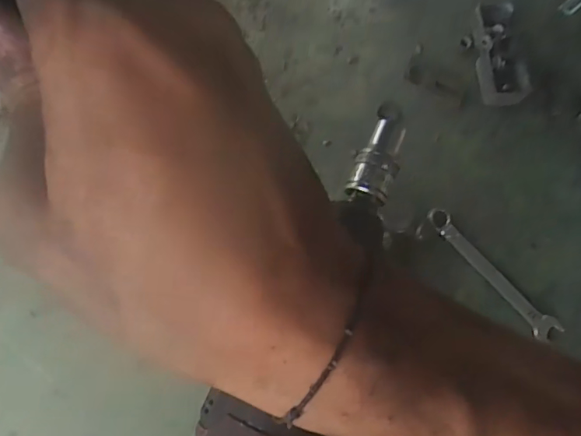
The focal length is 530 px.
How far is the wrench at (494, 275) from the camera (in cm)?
49.3
